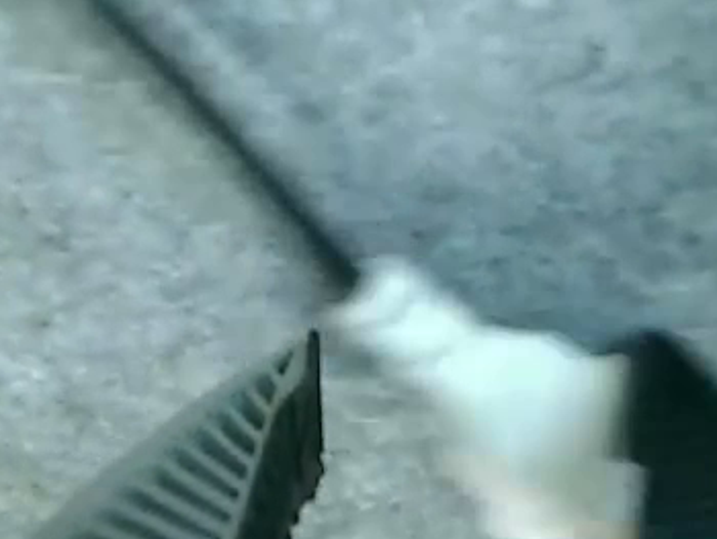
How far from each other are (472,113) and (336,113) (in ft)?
0.047

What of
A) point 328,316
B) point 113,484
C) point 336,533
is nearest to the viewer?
point 113,484

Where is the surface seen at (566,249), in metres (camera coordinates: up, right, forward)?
(0.002, 0.025, 0.109)

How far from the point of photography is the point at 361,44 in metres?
0.091

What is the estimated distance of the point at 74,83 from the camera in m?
0.098

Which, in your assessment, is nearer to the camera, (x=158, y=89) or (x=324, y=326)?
(x=158, y=89)

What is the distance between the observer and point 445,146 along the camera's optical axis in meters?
0.099

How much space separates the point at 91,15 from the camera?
0.091 metres

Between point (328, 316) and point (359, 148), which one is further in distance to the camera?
point (328, 316)

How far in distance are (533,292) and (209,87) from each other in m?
0.047

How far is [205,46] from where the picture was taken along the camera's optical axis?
3.65 inches

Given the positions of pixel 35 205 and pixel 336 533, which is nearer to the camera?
pixel 35 205

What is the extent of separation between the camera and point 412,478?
14.8 cm

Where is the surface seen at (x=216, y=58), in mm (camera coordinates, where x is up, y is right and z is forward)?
(21, -15, 94)

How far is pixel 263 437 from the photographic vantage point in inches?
3.97

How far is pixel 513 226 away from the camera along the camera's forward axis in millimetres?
107

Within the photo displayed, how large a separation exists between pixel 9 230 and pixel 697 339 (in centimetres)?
8.7

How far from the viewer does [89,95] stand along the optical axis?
0.099m

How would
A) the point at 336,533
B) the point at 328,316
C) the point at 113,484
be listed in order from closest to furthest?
1. the point at 113,484
2. the point at 328,316
3. the point at 336,533

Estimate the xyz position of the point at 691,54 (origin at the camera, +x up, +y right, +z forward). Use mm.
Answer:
(21, 33, 88)

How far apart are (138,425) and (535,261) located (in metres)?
0.067
